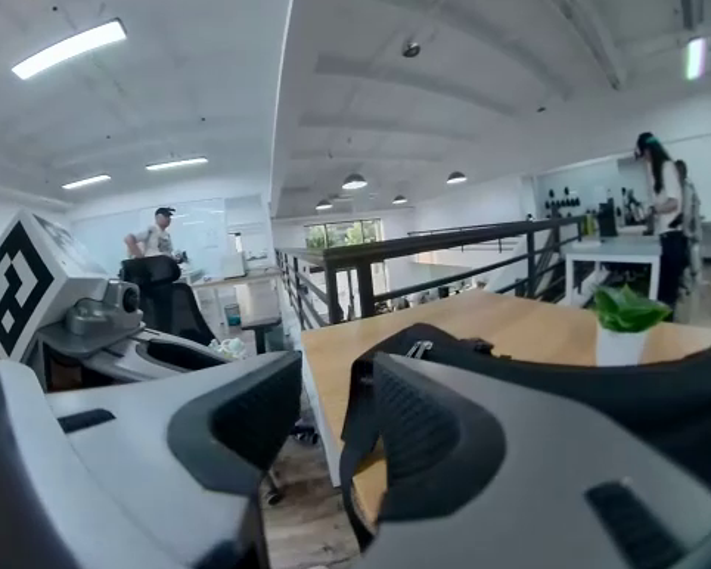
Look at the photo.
[request] The surface at x=182, y=184: more than 2 m from the lens or not? Answer yes or no.
[reply] yes
[request] Need depth of the surface at x=427, y=95 from the camera. [metres]
[reply] approx. 3.3 m
[request] How much distance separates the camera from the surface at x=373, y=148, in metres?
[reply] approx. 5.3 m
[request] Looking at this photo, what's the depth of the surface at x=401, y=103, in metres?
[reply] approx. 3.5 m
